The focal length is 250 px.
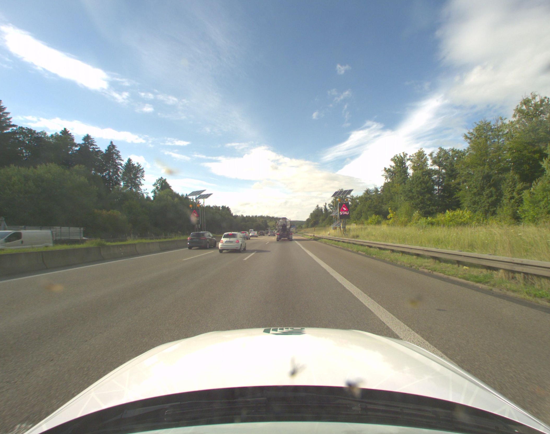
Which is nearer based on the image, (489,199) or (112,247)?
(112,247)

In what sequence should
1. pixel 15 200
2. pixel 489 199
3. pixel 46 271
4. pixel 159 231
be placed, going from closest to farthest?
pixel 46 271 < pixel 15 200 < pixel 489 199 < pixel 159 231

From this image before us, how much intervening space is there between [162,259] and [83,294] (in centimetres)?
823

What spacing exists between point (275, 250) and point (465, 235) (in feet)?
39.9

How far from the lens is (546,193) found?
35.6 meters

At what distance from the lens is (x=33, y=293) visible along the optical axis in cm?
675

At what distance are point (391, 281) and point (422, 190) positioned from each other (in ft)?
207

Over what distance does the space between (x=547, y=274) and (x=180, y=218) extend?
79809 millimetres

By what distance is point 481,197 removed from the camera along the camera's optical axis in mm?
47363

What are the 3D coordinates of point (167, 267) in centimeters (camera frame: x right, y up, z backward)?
(-480, -223, -1137)

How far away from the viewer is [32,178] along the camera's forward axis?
3430 cm

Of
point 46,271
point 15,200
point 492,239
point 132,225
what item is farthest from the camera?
point 132,225

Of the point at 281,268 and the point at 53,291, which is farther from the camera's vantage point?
the point at 281,268

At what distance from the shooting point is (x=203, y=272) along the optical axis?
9.57 m

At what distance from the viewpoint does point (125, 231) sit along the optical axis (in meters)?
55.2

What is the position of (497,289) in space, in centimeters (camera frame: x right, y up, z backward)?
(538, -173, -593)

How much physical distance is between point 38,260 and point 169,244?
12.6m

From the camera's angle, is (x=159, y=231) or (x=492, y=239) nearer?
(x=492, y=239)

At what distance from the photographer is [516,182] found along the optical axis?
4552 centimetres

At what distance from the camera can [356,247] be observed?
1908 centimetres

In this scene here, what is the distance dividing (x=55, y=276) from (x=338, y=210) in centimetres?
3302

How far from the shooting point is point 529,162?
5284cm

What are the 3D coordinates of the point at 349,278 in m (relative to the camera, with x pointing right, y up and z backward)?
(2.36, -1.91, -7.86)
